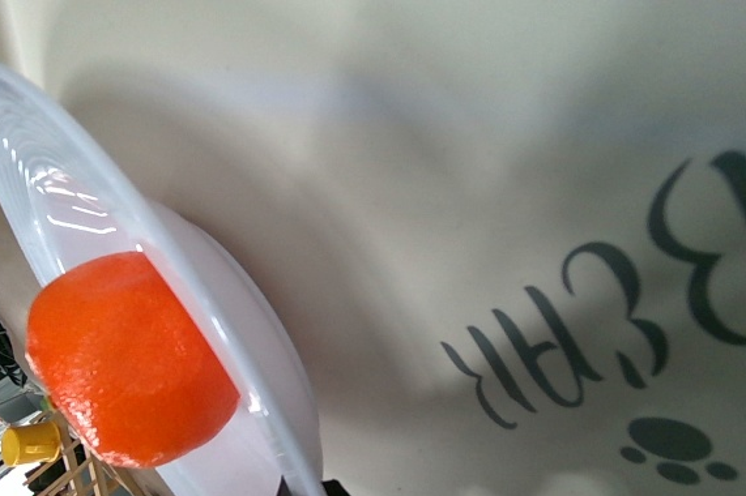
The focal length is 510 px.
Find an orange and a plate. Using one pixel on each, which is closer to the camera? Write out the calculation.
Orange: pixel (120, 358), depth ≈ 13.9 cm
Plate: pixel (75, 209), depth ≈ 17.6 cm
Depths: 13.9 < 17.6
Answer: orange
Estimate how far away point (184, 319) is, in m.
0.144
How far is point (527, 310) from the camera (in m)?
0.107
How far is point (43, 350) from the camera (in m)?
0.142
